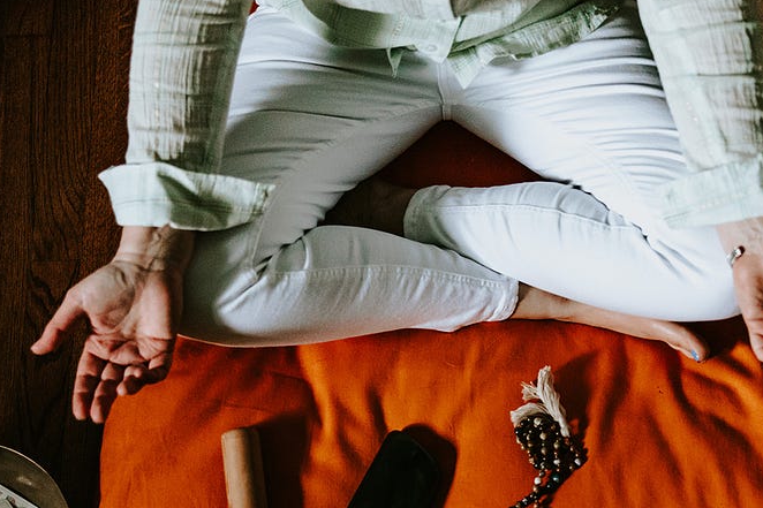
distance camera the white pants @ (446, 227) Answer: 960 mm
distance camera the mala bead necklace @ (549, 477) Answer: 944 mm
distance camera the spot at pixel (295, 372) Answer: 1008 mm
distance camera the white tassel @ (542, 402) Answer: 964 mm
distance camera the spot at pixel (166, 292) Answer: 851 mm
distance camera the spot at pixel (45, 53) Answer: 1261 mm
